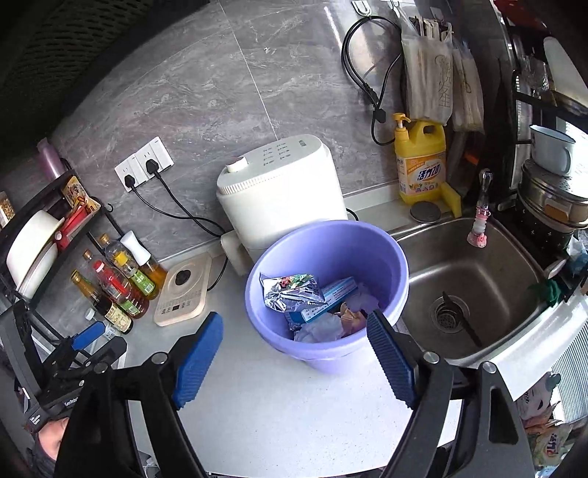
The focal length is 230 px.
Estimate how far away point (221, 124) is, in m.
0.430
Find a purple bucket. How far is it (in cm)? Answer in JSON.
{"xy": [333, 251], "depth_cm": 33.8}
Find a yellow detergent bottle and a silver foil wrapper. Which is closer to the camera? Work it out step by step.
Yellow detergent bottle: at (419, 150), depth ≈ 41.8 cm
Silver foil wrapper: at (297, 292), depth ≈ 27.4 cm
Comparison: 27.4 < 41.8
Answer: silver foil wrapper
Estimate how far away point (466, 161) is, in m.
0.446
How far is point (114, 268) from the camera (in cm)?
49.8
